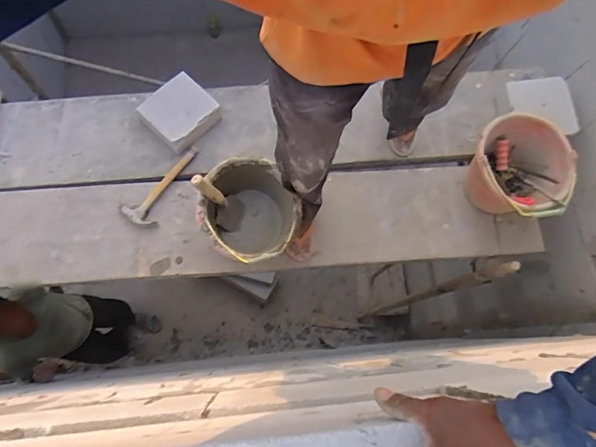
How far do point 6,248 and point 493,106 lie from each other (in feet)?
5.638

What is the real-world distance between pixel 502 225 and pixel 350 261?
51.9 cm

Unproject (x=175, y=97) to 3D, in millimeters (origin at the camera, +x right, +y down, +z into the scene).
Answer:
(-411, -422, 1431)

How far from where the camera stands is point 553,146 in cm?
139.2

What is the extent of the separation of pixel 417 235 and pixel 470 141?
41.0 cm

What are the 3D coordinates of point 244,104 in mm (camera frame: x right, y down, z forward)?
(-192, -419, 1532)

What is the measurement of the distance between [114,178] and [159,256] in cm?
32.9

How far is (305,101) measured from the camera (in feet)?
2.273

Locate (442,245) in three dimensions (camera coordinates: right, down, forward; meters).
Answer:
(0.472, 0.074, 1.454)

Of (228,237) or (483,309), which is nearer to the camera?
(228,237)

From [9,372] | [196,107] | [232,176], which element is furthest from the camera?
[9,372]

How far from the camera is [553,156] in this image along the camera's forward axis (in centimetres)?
139.1

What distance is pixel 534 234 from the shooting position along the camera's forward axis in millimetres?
1465

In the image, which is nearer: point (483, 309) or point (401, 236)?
point (401, 236)

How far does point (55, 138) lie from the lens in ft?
4.679

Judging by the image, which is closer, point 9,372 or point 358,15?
point 358,15

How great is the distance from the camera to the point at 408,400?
0.368 meters

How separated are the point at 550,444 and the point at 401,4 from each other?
0.993ft

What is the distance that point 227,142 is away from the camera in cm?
148.7

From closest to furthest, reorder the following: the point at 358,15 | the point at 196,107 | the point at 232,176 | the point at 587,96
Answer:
1. the point at 358,15
2. the point at 232,176
3. the point at 196,107
4. the point at 587,96

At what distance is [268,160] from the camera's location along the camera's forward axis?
1244 millimetres

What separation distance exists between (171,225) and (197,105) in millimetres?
408

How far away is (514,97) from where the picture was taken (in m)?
1.549
